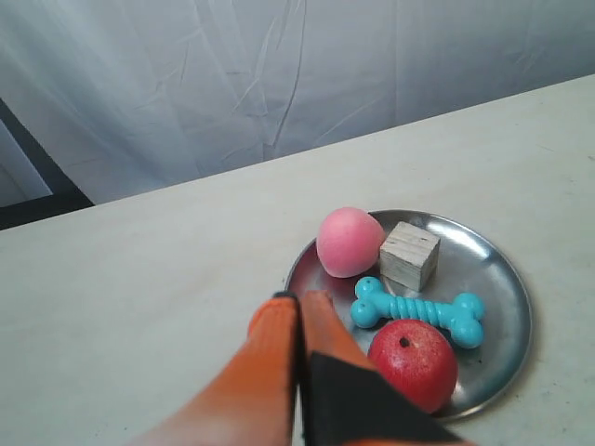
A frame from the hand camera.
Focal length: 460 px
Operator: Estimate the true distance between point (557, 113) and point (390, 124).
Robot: 29.5 centimetres or so.
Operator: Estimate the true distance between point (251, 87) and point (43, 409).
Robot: Just about 55.6 centimetres.
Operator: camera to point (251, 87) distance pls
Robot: The camera is 80.1 centimetres from point (251, 87).
